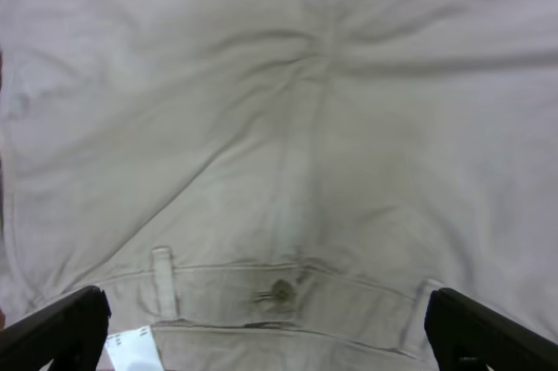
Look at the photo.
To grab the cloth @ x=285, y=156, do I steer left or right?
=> Right.
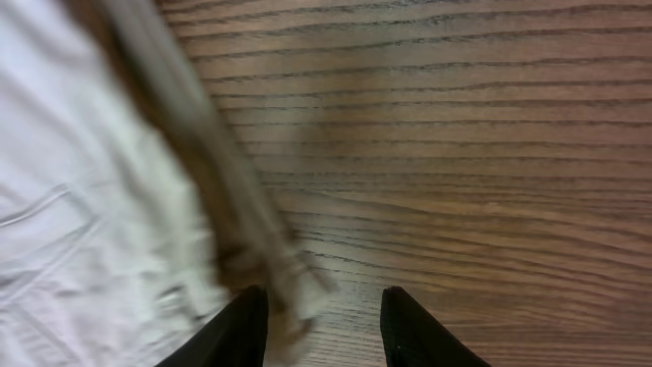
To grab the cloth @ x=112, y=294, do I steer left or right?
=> Left.
